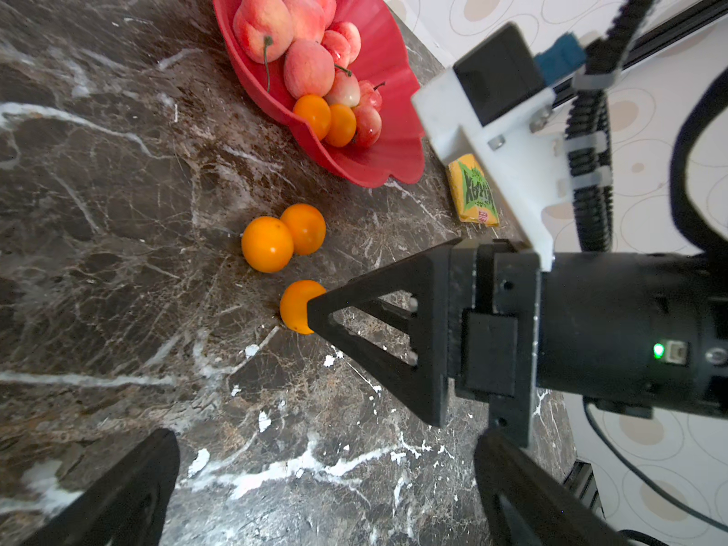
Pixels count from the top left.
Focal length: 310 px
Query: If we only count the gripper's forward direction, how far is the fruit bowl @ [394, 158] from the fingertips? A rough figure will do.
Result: 26 centimetres
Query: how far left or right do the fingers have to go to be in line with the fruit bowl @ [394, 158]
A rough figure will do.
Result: right by 7 centimetres
